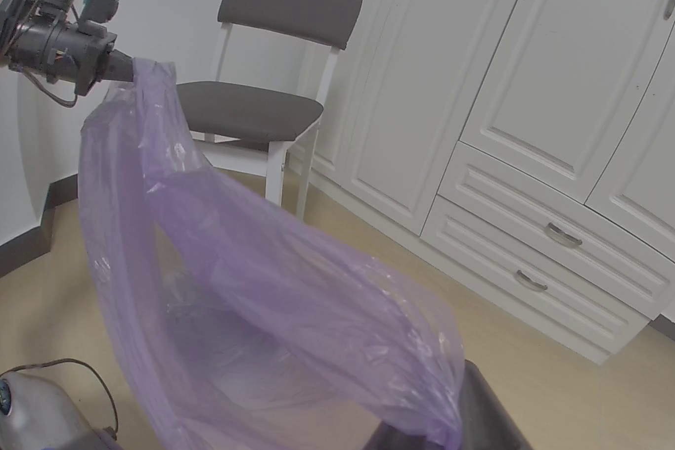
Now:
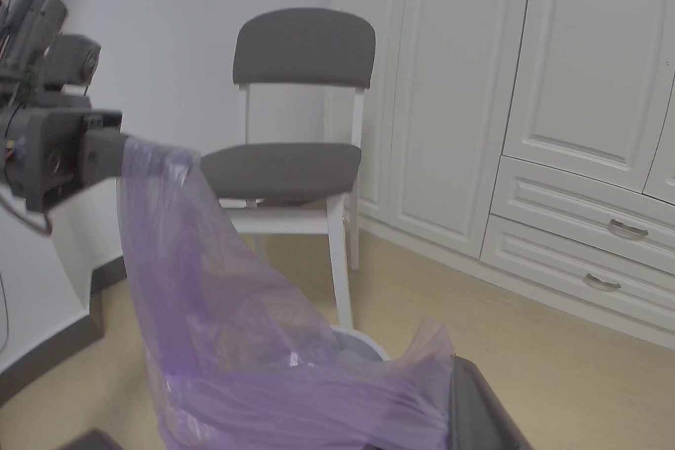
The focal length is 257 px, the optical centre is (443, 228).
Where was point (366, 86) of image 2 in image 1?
[341, 47]
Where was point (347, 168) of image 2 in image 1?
[304, 121]
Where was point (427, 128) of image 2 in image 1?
[394, 101]
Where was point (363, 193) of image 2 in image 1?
[321, 150]
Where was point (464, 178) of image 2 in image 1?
[419, 156]
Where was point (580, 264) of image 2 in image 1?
[513, 259]
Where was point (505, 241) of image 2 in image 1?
[446, 224]
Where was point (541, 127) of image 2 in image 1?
[500, 122]
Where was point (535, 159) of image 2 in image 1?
[489, 151]
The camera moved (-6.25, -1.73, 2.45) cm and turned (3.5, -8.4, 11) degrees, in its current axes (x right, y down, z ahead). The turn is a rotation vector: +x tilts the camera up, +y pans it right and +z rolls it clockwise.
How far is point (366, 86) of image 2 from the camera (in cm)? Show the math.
Match in image 1: (341, 47)
Lens distortion: too large to triangulate
Depth by eye ≈ 61.7 cm
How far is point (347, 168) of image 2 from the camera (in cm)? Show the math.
Match in image 1: (304, 121)
Lens distortion: too large to triangulate
Depth by eye ≈ 42.7 cm
